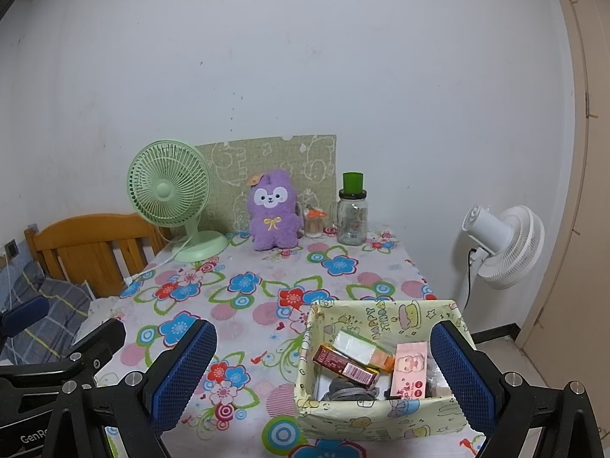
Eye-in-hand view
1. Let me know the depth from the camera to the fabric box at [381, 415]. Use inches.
Somewhere near 7.7 in.
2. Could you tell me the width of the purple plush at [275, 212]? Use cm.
I'd put it at 12.5 cm.
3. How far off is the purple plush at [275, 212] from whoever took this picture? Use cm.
Approximately 66.5 cm.
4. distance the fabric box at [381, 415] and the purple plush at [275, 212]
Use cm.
I get 55.5 cm.
